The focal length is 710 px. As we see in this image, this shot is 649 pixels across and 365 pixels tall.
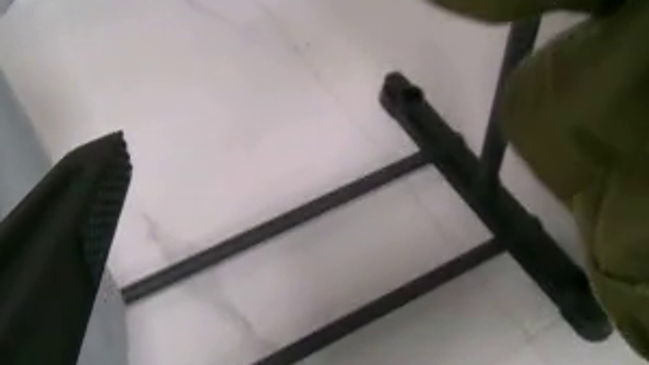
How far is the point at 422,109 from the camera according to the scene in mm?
845

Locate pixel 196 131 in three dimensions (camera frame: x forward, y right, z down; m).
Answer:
(0.870, -0.157, -0.063)

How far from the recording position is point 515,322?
2.321 feet

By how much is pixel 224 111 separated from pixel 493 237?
1.213 feet

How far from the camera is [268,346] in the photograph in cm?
68.5

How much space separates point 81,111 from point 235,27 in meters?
0.249

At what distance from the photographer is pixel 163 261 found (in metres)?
0.745

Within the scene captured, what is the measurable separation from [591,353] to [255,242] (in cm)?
36.2

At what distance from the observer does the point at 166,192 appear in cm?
80.3

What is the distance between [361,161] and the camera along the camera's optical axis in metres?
0.838

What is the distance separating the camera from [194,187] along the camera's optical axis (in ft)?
2.656

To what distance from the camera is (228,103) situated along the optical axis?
2.960ft

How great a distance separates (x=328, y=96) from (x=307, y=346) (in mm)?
351

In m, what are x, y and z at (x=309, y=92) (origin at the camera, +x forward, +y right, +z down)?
(0.913, -0.019, -0.117)

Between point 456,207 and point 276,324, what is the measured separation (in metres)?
0.243

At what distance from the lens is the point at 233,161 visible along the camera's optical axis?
839 mm

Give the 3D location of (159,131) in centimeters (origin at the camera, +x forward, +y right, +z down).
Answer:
(86.9, -20.2, -6.2)

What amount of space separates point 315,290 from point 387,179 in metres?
0.167
